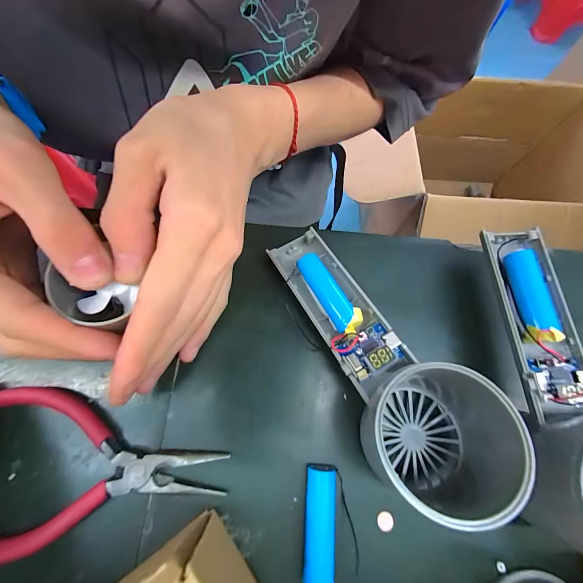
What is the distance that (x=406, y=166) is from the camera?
612 mm

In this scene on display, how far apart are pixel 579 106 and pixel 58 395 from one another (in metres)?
1.12

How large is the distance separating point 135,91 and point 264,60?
0.10m

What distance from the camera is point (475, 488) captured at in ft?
0.48

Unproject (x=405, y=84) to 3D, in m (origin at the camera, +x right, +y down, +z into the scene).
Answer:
(0.098, -0.177, 0.250)

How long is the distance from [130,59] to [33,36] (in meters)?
0.05

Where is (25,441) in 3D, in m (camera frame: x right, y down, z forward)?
(-0.144, 0.081, 0.158)

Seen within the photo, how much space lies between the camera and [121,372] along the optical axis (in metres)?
0.12

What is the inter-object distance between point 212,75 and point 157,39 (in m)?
0.04

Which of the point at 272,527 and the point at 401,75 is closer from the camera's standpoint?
the point at 272,527

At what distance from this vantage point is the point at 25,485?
0.15 metres

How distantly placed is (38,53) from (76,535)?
0.27 metres

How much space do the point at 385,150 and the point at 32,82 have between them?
1.945 ft

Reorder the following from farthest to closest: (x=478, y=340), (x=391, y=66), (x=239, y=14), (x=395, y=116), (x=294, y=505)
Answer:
(x=395, y=116) → (x=391, y=66) → (x=478, y=340) → (x=239, y=14) → (x=294, y=505)

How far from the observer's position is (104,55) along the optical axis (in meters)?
0.20

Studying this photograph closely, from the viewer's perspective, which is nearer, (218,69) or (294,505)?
(294,505)

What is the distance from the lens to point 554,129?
0.76 meters

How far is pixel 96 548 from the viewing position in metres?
0.14

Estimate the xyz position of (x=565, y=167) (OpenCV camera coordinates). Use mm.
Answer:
(685, -310, 729)

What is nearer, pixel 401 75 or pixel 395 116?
pixel 401 75

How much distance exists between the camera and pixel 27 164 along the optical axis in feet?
0.39

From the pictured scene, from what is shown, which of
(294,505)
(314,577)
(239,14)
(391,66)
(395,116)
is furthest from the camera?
(395,116)

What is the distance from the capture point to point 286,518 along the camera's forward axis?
0.15 metres
